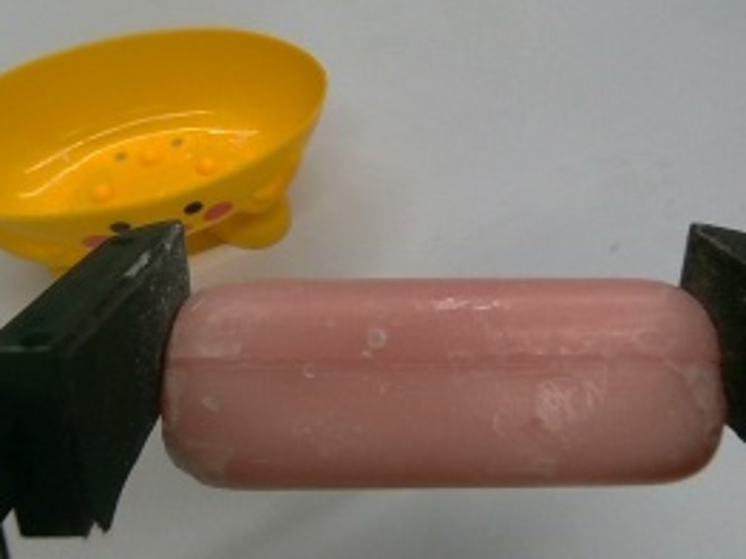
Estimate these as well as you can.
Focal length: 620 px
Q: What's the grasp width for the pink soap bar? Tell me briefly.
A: I'd estimate 2.6 centimeters.
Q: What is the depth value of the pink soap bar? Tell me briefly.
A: Approximately 7.7 centimeters.
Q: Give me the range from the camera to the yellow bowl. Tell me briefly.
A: It's 22.6 centimeters away.
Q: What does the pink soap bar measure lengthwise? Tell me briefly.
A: Maybe 7.2 centimeters.
